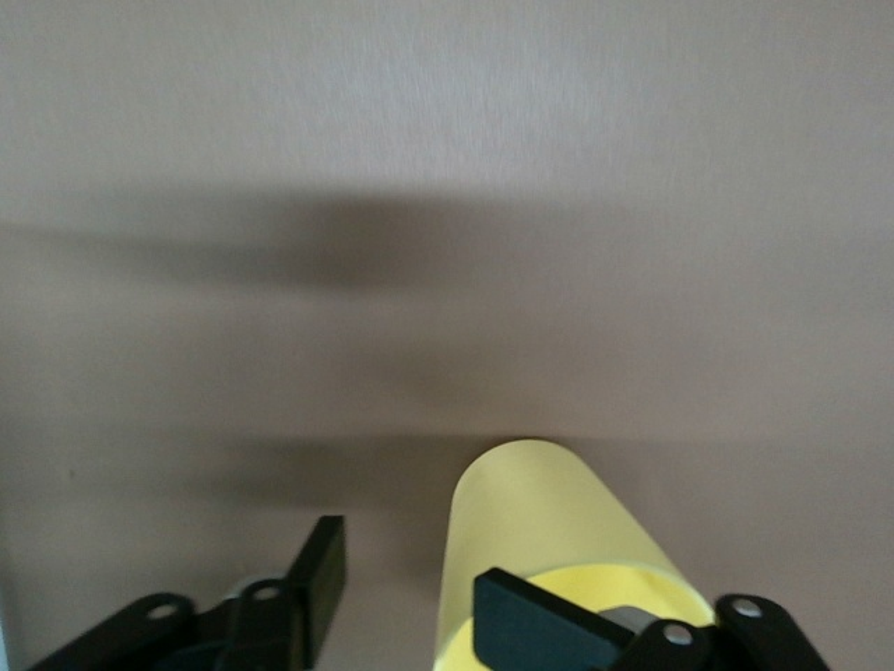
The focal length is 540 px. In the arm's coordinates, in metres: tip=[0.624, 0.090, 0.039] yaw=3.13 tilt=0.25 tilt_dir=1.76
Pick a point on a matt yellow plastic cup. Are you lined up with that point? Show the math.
Matt yellow plastic cup: at (539, 531)
Going straight down, the gripper lands at: (417, 470)
Gap right in the image ≈ 0.033 m
Gap up in the image ≈ 0.021 m (measured parallel to the ground, though from here the point appears below the landing spot)
Image right, in the arm's axes = (cos(yaw), sin(yaw)) = (cos(3.13), sin(3.13)) = (-1.000, 0.012)
Image up, in the arm's axes = (-sin(yaw), cos(yaw)) = (-0.012, -1.000)
Move = gap right × image right + gap up × image up = 0.033 × (-1.000, 0.012) + 0.021 × (-0.012, -1.000) = (-0.033, -0.021) m
Target = tip + move = (0.624, 0.090) + (-0.033, -0.021) = (0.591, 0.069) m
Length of the move = √((-0.033)² + (-0.021)²) = 0.039 m
Lined up (within 0.02 m)? 0.039 ≥ 0.02, so no
